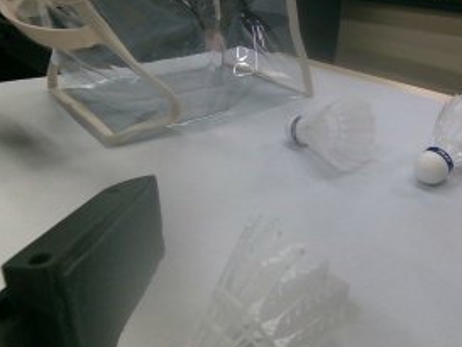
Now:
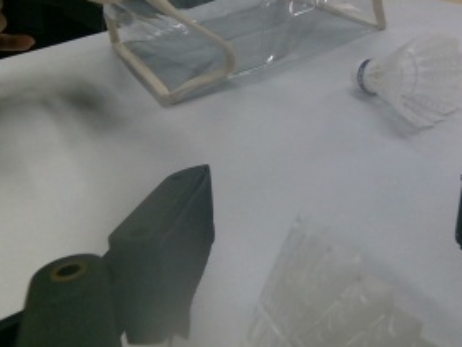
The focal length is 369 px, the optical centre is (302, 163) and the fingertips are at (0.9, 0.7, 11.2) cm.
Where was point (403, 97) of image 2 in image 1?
[329, 148]
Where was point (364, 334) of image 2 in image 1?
[306, 295]
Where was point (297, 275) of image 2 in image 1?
[252, 257]
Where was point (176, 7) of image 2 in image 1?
[136, 60]
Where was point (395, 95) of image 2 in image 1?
[322, 145]
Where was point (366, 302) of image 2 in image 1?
[308, 270]
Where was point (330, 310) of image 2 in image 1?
[280, 279]
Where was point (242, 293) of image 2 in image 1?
[195, 294]
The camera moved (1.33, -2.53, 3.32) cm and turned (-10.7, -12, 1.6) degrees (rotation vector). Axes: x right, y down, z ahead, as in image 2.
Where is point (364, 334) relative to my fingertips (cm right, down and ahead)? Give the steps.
In image 1: (306, 295)
Lens distortion: small
Corrected for the turn = (306, 295) rotated by (10.7, 12, -1.6) degrees = (385, 222)
Disparity in y = 222 − 334 = -112 px
Pixels from centre = 222 − 163 = 59 px
Depth = (focal length × move down − pixels from centre × move ahead) ÷ disparity = (369 × (-2.53) − 59 × 3.32) ÷ (-112) = (-933.57 − 195.88) ÷ (-112) = -1129.45 ÷ (-112) = 10.1 cm
Right of the camera = (x − centre x) × depth ÷ focal length = (364 − 302) × 10.1 ÷ 369 = 1.7 cm
Down from the camera = (y − centre y) × depth ÷ focal length = (334 − 163) × 10.1 ÷ 369 = 4.7 cm
Offset = (right, down, depth) − fingertips = (1.7, 4.7, 10.1) − (0.9, 0.7, 11.2) = (0.8, 4.0, -1.1) cm
Would the fingertips close on that exact spot? no
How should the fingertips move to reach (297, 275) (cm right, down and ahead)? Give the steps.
In image 1: (252, 257)
Lens distortion: small
Corrected for the turn = (252, 257) rotated by (10.7, 12, -1.6) degrees = (332, 186)
Disparity in y = 186 − 275 = -89 px
Pixels from centre = 186 − 163 = 23 px
Depth = (focal length × move down − pixels from centre × move ahead) ÷ disparity = (369 × (-2.53) − 23 × 3.32) ÷ (-89) = (-933.57 − 76.36) ÷ (-89) = -1009.93 ÷ (-89) = 11.3 cm
Right of the camera = (x − centre x) × depth ÷ focal length = (297 − 302) × 11.3 ÷ 369 = -0.2 cm
Down from the camera = (y − centre y) × depth ÷ focal length = (275 − 163) × 11.3 ÷ 369 = 3.4 cm
Offset = (right, down, depth) − fingertips = (-0.2, 3.4, 11.3) − (0.9, 0.7, 11.2) = (-1.1, 2.7, 0.1) cm
Would the fingertips close on that exact spot? no
